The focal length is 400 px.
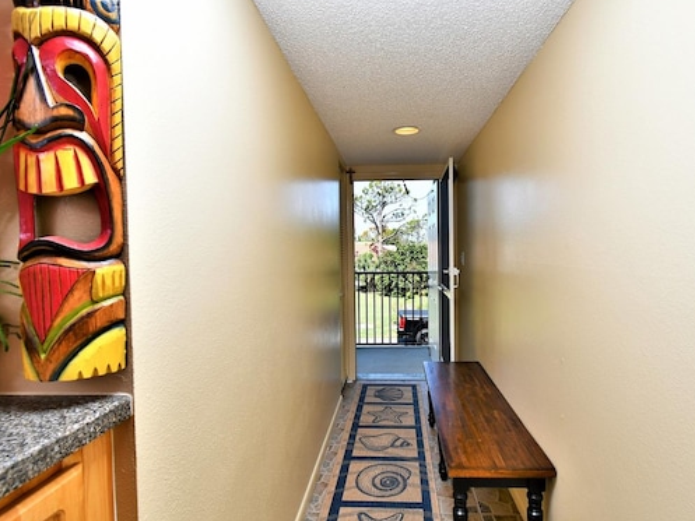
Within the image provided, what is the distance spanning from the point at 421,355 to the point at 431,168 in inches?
104

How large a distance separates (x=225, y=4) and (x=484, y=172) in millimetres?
2166

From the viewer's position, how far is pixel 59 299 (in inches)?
27.6

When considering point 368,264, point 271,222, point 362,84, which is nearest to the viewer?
point 271,222

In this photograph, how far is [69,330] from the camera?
2.31ft

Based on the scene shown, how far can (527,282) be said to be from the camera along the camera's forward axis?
1.87 metres

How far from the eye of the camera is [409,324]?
19.6 ft

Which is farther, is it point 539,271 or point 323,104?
point 323,104

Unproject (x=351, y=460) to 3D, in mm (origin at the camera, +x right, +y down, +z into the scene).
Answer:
(38, 1329, 2628)

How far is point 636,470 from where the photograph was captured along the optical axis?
3.28 ft

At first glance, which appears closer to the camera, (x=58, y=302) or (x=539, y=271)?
(x=58, y=302)

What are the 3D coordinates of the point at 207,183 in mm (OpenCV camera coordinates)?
(-363, -202, 1078)

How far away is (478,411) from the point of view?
2112 millimetres

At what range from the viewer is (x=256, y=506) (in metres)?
1.38

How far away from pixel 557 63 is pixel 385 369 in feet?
12.8

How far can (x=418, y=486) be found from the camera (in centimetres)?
229

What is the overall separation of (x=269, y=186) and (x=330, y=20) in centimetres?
67

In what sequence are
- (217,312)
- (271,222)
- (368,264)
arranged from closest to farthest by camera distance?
(217,312), (271,222), (368,264)

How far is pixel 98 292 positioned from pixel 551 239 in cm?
154

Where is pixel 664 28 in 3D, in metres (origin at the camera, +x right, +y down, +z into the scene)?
(0.75, -0.55, 0.88)

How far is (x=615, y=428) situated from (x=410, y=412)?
2.41 meters

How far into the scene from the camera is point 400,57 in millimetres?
1815
